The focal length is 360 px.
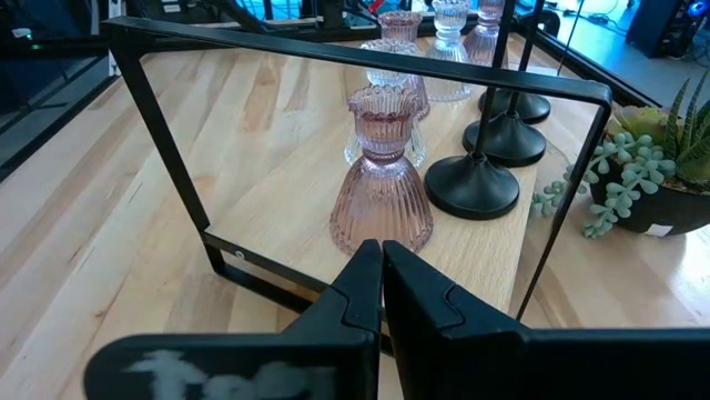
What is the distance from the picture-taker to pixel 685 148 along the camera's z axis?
0.800 feet

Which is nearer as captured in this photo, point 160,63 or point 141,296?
point 141,296

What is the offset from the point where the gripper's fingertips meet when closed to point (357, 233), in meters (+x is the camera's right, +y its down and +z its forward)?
(-0.007, 0.002, 0.118)

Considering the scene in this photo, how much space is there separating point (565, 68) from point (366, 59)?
583 mm

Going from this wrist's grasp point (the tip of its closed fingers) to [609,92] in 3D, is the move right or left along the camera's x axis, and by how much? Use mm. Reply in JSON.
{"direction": "right", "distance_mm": 52}

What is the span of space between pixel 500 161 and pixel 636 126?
10.6 centimetres

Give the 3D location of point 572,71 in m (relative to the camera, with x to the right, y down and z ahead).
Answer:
(0.341, -0.199, 0.554)

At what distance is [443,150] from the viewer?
315 millimetres

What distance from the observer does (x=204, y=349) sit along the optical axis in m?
0.034

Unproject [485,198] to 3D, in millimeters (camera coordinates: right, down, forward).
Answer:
(91, -2, 247)

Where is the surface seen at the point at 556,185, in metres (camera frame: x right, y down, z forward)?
(0.176, -0.013, 0.310)

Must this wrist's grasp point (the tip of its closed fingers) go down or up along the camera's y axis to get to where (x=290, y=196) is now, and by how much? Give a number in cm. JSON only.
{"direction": "up", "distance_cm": 2.2}

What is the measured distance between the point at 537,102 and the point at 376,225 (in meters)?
0.237

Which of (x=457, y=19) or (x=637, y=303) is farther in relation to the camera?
(x=457, y=19)

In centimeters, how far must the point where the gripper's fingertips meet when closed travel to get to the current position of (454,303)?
4.2

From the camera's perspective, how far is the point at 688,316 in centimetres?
23.6

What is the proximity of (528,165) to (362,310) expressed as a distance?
27.1 cm

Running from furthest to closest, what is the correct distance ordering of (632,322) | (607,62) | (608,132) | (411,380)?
(607,62) → (608,132) → (632,322) → (411,380)

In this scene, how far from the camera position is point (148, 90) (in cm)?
17.7

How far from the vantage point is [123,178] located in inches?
14.74

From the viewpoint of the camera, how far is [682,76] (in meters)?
2.532

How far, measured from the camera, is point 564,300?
0.248 meters

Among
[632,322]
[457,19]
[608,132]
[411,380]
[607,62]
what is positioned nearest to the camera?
[411,380]

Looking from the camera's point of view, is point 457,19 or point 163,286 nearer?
point 163,286

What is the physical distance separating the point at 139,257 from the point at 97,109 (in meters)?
0.334

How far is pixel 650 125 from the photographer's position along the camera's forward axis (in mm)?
270

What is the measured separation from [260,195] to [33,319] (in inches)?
6.95
